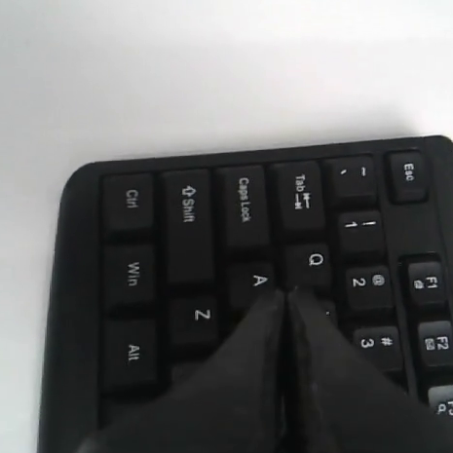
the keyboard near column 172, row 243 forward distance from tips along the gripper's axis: 4.2 centimeters.
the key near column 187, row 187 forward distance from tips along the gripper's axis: 5.4 centimeters.
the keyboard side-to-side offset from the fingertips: Left: 3.6 centimeters.
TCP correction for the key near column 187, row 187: Left: 3.2 centimeters, up: 2.6 centimeters.
